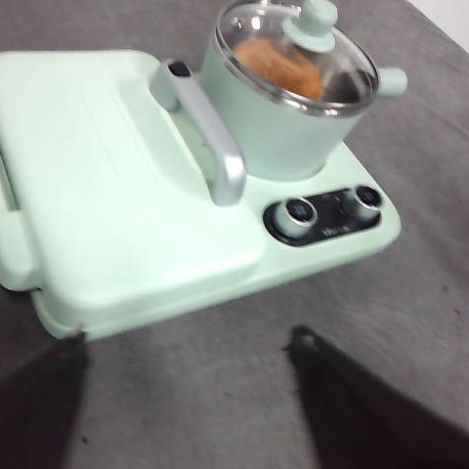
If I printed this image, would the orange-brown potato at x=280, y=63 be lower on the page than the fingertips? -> No
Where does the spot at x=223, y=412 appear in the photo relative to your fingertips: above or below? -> Below
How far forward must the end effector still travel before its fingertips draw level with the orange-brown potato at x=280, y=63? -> Around 31.7 centimeters
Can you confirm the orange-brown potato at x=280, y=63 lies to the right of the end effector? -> Yes
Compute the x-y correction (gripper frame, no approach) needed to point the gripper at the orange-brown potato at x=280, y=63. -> 7.9 centimeters right, 7.5 centimeters up
